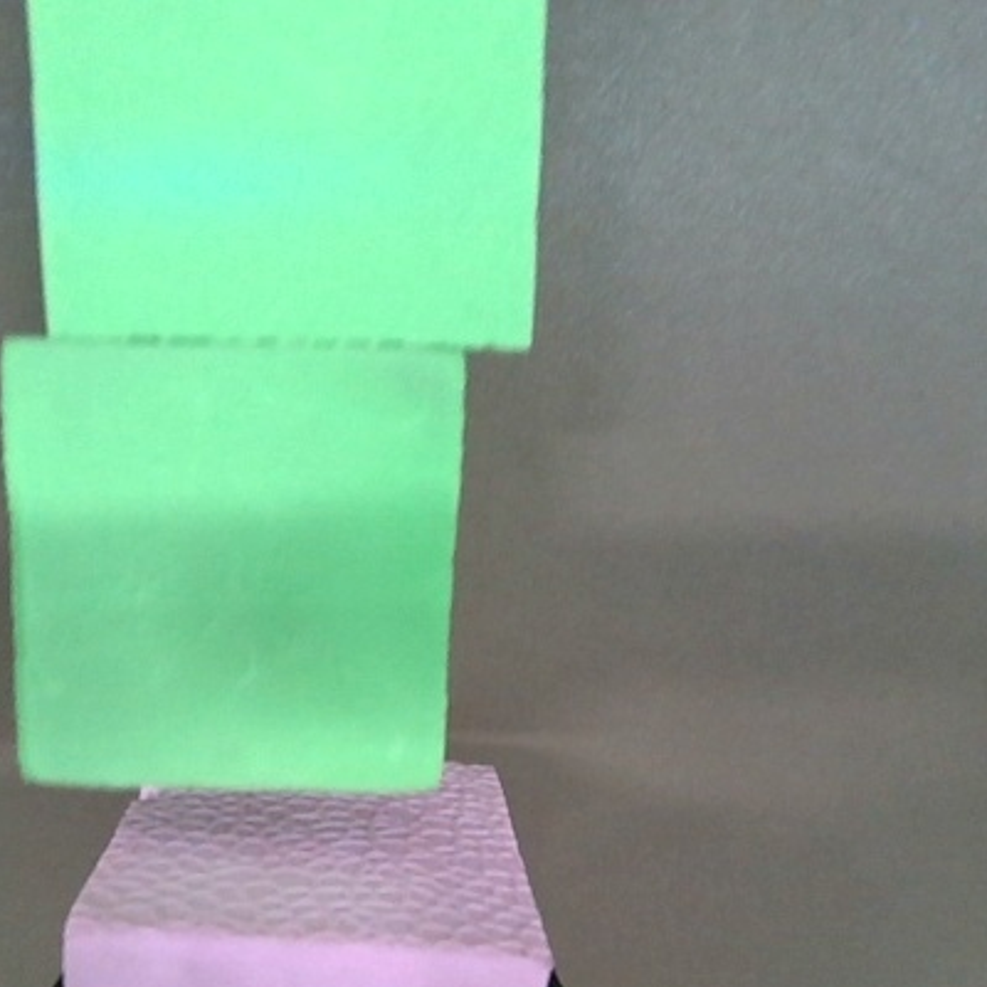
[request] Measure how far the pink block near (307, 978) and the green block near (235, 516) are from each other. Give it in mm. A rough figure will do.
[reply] 58
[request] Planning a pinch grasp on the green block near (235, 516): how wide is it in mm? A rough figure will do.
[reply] 58
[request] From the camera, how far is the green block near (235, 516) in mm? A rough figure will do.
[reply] 126
